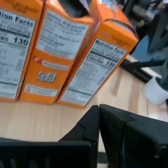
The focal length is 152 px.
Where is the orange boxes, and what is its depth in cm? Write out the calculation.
Position in the image: (46, 51)
Edges: (33, 48), (74, 60)
Size in pixels = √((74 − 33)² + (60 − 48)²) = 43 px
Real size ≈ 3.8 cm
Depth = focal length × real size / size in pixels = 152 × 3.8 / 43 = 13.4 cm
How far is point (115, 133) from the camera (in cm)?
6.5
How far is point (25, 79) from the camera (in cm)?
15.5
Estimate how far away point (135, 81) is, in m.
0.686
